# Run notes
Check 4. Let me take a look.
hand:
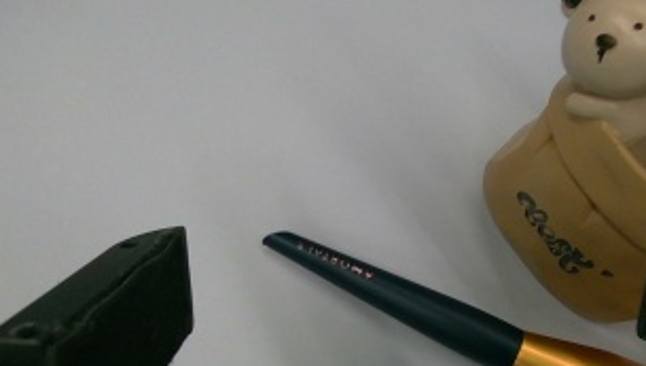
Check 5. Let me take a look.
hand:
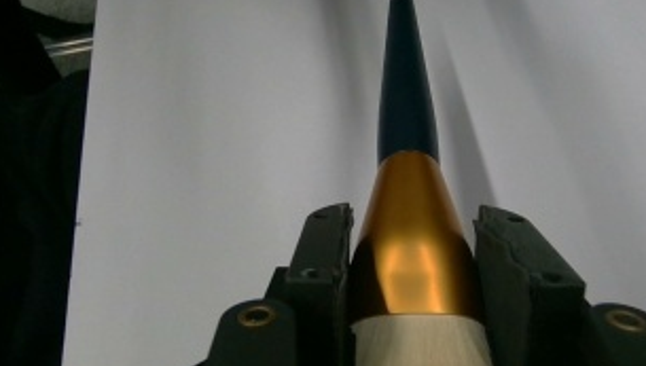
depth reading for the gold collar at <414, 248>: 8 centimetres
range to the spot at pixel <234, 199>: 21 centimetres
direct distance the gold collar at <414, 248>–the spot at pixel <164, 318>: 15 centimetres
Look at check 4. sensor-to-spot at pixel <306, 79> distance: 22 centimetres
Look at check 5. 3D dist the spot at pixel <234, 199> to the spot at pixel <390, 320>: 15 centimetres
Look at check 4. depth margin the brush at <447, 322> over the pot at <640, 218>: 4 centimetres
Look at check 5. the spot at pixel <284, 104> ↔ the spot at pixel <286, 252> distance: 8 centimetres
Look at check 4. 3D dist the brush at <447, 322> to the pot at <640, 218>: 7 centimetres
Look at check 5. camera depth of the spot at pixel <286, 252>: 20 centimetres
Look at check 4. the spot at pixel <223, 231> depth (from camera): 19 centimetres
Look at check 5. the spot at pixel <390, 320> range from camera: 7 centimetres
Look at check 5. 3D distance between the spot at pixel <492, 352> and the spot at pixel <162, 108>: 22 centimetres
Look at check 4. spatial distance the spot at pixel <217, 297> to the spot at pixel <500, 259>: 11 centimetres
